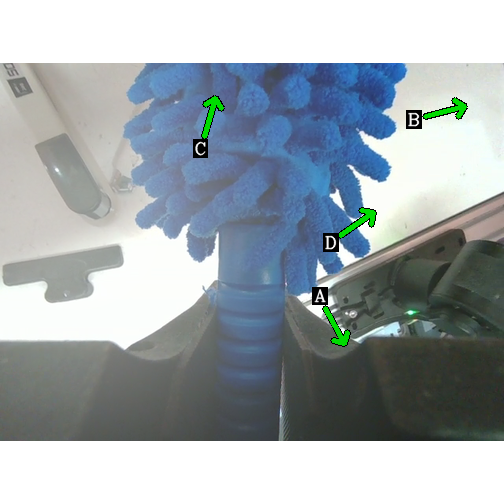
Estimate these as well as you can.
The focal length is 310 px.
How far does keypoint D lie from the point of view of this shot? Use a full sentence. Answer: The distance between the lens and keypoint D is 37.2 cm.
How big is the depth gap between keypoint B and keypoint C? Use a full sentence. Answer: Taking keypoint C as the reference, keypoint B is farther away by 29.6 cm.
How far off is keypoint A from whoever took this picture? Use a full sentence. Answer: The photo places keypoint A at a depth of 7.7 cm.
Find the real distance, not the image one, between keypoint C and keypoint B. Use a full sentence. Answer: The distance separating keypoint C and keypoint B is roughly 43.3 cm.
